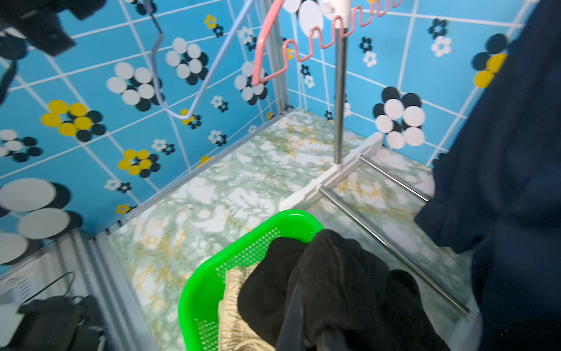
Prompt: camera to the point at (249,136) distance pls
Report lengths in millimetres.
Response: approximately 813 mm

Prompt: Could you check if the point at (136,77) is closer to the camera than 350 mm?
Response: no

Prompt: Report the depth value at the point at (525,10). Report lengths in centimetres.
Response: approximately 32.1 cm

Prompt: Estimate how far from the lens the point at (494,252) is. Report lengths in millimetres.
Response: approximately 277 mm

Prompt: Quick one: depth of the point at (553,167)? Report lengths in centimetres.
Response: approximately 19.5 cm

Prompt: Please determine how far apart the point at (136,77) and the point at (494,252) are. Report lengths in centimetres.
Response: approximately 78.1 cm

